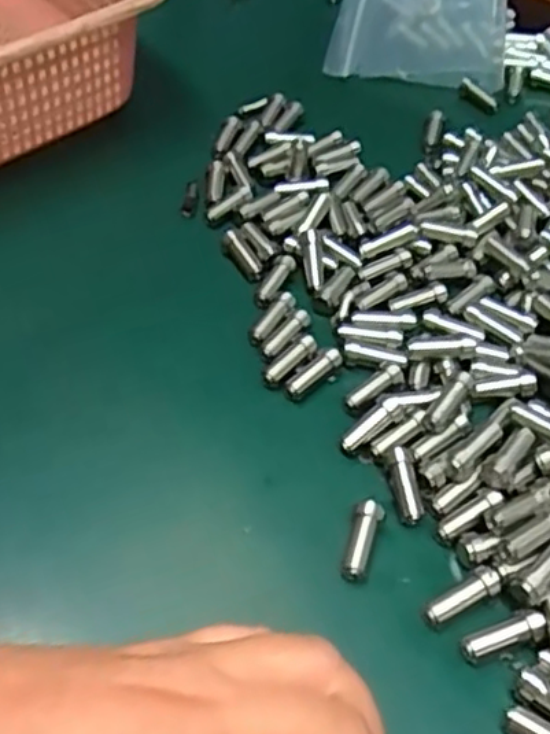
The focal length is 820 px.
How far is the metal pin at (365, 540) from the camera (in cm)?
28.3
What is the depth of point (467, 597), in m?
0.267
